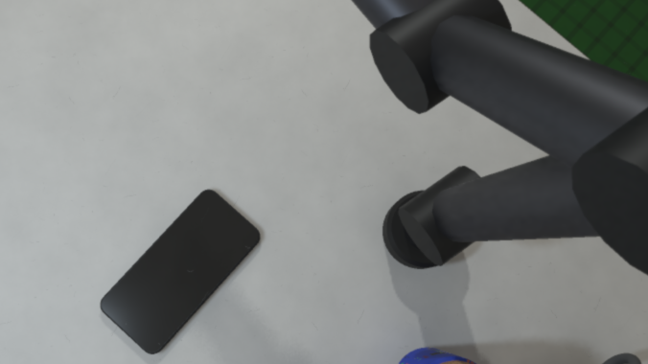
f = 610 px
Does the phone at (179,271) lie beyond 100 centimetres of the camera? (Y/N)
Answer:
N
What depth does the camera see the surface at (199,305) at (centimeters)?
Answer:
About 57.9 centimetres.
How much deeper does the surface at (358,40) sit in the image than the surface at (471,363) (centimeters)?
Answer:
Around 15.6 centimetres, I think.
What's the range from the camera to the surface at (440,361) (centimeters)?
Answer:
I'd estimate 48.9 centimetres.
